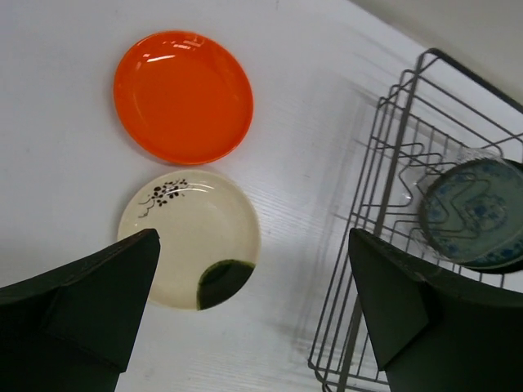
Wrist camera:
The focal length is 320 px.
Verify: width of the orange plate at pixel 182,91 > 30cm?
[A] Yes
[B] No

[B]

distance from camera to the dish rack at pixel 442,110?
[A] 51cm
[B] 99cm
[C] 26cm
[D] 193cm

[A]

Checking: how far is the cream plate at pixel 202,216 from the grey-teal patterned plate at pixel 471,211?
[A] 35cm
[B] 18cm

[A]

